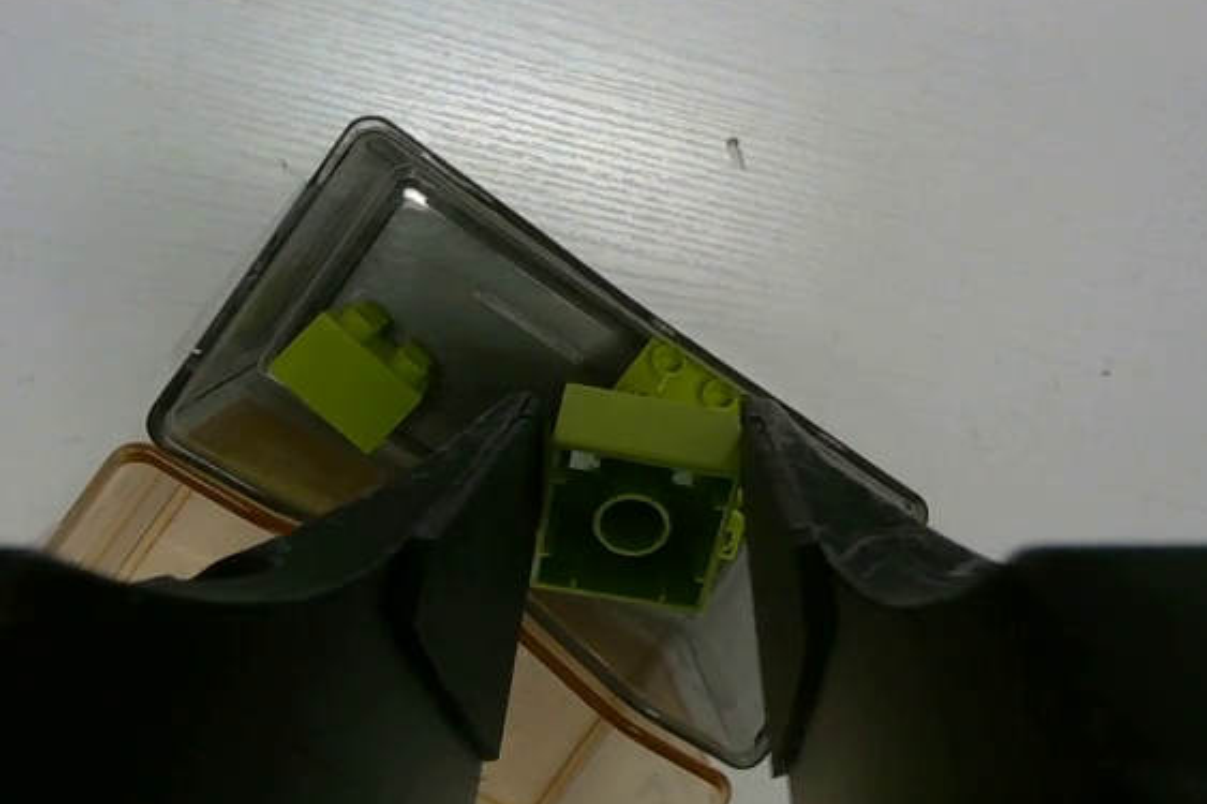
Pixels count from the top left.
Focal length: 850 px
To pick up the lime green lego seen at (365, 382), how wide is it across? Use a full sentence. The real width of the lime green lego seen at (365, 382) is roughly 3.2 centimeters.
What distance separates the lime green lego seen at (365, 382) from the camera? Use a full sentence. The estimated depth of the lime green lego seen at (365, 382) from the camera is 20.4 centimeters.
